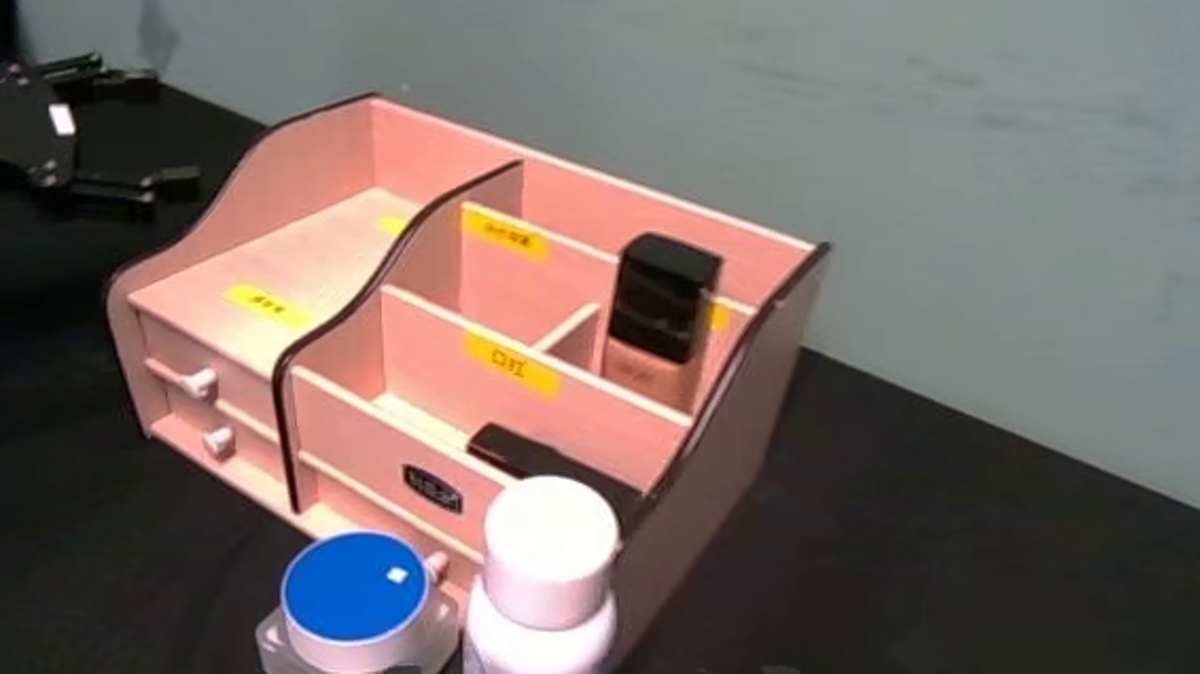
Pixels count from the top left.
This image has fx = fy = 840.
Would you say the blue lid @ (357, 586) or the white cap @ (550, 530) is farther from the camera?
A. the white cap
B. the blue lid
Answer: B.
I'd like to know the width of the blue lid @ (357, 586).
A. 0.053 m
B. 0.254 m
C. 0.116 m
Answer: A.
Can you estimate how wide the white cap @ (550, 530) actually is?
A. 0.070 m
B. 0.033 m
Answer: B.
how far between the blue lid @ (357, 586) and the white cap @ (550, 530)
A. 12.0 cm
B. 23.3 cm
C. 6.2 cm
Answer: A.
